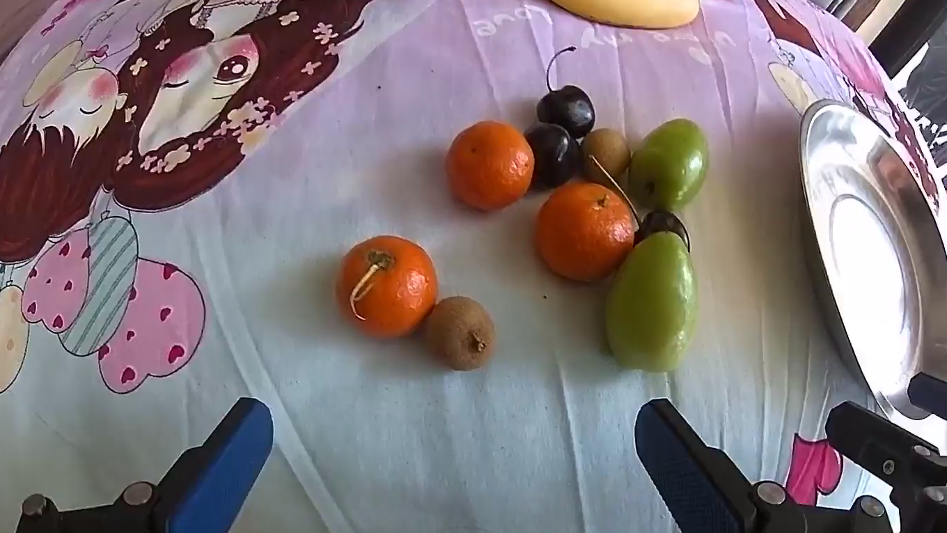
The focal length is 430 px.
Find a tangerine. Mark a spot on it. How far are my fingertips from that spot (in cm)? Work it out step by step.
Where the fingertips would meet: at (451, 391), depth ≈ 13.1 cm
Tangerine: at (386, 280), depth ≈ 14.4 cm
Forward = object depth − fingertip depth = 14.4 − 13.1 = 1.3 cm
Right of the fingertips ≈ -2.2 cm
Down from the fingertips ≈ -3.5 cm
Total distance = √(forward² + right² + down²) = √(1.3² + (-2.2)² + (-3.5)²) = 4.3 cm
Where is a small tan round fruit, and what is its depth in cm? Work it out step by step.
Position in the image: (459, 330)
Edge pixels: (431, 313), (491, 353)
Apparent size = √((491 − 431)² + (353 − 313)²) = 72 px
Actual size ≈ 2.7 cm
Depth = focal length × actual size / apparent size = 430 × 2.7 / 72 = 16.1 cm
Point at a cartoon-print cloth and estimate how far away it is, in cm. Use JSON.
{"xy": [158, 189], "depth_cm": 18.1}
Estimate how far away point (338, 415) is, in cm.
15.3
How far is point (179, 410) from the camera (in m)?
0.147
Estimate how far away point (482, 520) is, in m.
0.142
